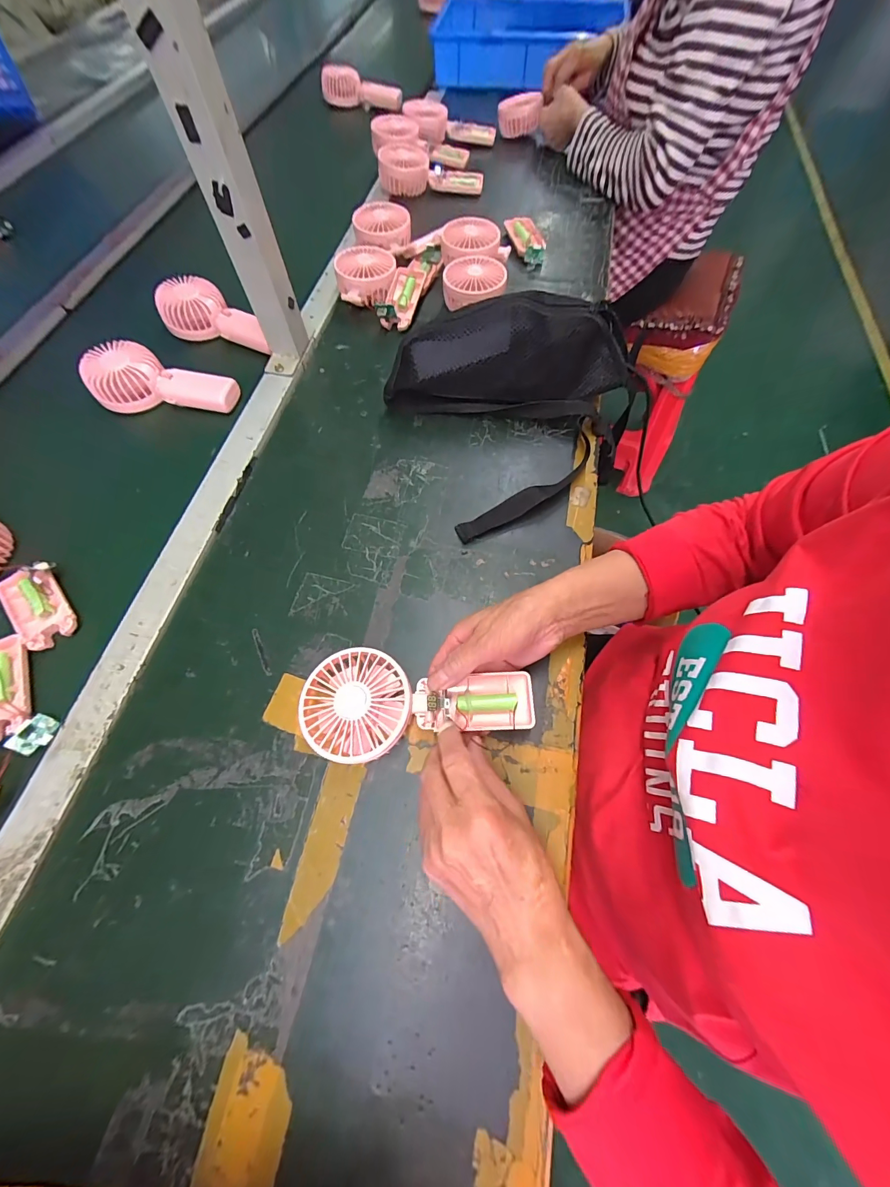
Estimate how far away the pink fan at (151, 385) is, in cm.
48.0
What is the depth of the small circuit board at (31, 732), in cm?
33.5
